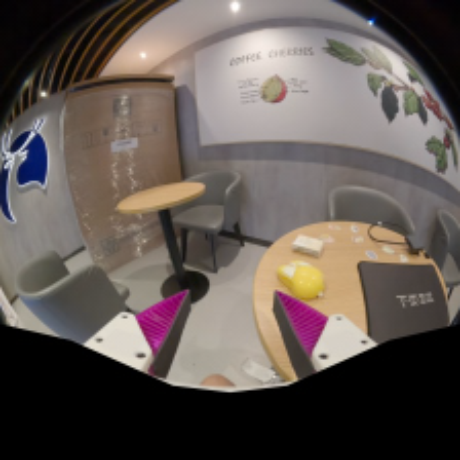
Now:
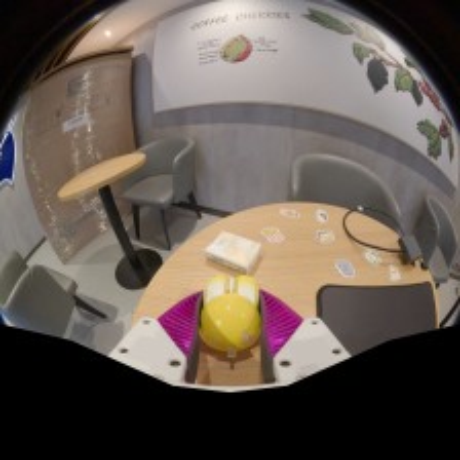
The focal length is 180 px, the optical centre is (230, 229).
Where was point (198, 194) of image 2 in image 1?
[242, 224]
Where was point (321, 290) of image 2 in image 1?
[359, 263]
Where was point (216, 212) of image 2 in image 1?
[257, 241]
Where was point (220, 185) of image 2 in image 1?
[262, 216]
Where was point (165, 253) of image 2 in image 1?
[212, 275]
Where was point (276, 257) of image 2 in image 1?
[331, 249]
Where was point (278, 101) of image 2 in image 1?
[312, 140]
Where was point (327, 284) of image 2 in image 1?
[362, 260]
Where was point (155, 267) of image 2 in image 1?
[202, 288]
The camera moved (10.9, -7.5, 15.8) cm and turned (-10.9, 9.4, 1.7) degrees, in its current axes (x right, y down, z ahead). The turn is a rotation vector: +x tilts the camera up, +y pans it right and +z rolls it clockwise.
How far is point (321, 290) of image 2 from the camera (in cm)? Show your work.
Match in image 1: (359, 263)
Lens distortion: too large to triangulate
Depth by eye ≈ 19.8 cm
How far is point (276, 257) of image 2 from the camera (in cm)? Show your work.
Match in image 1: (331, 249)
Lens distortion: too large to triangulate
Depth by eye ≈ 25.2 cm
